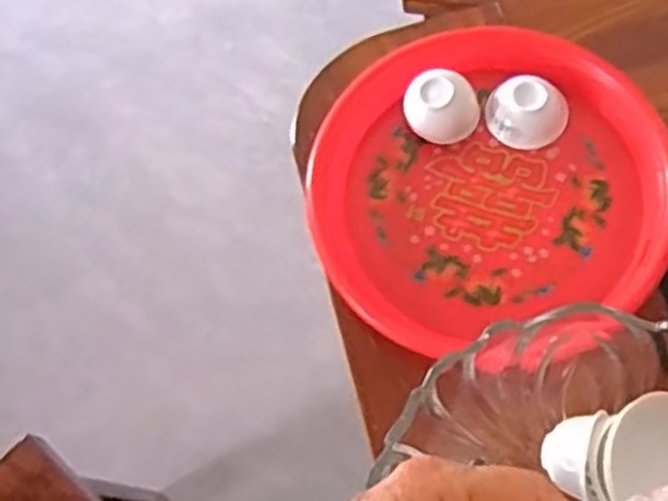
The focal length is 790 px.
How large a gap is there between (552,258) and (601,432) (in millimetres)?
153

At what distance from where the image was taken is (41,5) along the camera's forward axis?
1.653 m

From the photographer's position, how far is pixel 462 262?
543 mm

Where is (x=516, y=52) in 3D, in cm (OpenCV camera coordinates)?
(14.3, -15.4, 58.5)

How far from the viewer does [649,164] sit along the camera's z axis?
53.5 cm

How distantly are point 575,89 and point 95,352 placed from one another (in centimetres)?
100.4

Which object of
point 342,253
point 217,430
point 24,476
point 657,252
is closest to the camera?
point 657,252

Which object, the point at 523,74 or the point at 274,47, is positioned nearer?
the point at 523,74

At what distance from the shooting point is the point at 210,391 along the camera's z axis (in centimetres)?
129.3

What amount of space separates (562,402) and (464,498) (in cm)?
22.4

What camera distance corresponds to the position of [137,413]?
1301 mm

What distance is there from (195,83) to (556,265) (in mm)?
1142

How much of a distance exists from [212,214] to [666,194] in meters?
1.023

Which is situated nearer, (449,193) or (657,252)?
(657,252)

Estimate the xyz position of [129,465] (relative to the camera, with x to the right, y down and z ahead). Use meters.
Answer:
(-0.290, 0.315, 1.255)

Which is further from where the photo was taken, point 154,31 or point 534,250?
point 154,31

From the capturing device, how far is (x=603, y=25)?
599mm

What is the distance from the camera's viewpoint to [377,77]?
587 millimetres

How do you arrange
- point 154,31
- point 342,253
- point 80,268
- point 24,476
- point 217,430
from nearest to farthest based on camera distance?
point 342,253, point 24,476, point 217,430, point 80,268, point 154,31

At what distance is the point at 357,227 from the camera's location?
563 millimetres

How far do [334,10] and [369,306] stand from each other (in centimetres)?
113.6

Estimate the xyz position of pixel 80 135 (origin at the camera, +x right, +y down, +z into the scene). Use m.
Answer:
(-0.456, -0.218, 1.538)

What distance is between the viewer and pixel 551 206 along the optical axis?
549 millimetres
